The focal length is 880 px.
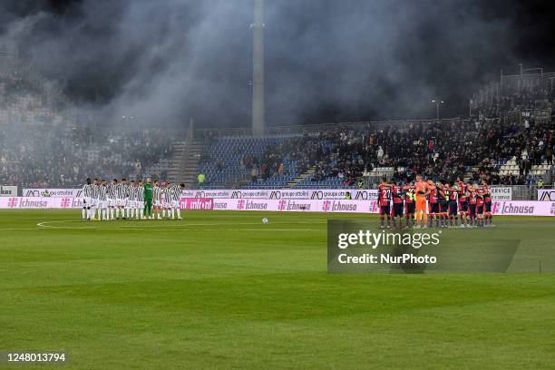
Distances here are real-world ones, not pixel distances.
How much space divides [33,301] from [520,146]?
50.0m

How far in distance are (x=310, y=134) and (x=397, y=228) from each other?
60.6 metres

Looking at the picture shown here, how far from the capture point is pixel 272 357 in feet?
27.7

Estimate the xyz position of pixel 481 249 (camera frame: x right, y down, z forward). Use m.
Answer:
(4.76, 1.51, 20.42)

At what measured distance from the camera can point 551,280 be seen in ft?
49.3

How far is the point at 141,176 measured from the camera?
76625mm

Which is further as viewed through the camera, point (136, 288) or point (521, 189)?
point (521, 189)

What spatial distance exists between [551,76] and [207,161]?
30.8 metres

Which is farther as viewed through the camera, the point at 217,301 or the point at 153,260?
the point at 153,260

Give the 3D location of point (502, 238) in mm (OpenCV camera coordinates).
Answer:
(6961, 1639, 27078)

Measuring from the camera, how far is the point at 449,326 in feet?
33.7

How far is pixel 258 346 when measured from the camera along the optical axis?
9.00 metres

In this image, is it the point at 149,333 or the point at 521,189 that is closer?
the point at 149,333

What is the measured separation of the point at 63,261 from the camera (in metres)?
19.1

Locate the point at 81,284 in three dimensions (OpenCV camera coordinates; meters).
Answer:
(-3.26, 1.65, 14.57)

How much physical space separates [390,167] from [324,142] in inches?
397

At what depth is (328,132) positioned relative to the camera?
241 ft

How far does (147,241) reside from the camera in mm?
26125

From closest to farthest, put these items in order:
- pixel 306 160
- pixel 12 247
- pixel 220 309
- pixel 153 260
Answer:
pixel 220 309
pixel 153 260
pixel 12 247
pixel 306 160

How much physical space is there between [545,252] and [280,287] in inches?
369

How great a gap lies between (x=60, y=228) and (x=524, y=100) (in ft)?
128

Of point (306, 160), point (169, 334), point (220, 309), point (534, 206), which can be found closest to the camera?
point (169, 334)

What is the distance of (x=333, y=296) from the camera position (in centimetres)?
1291
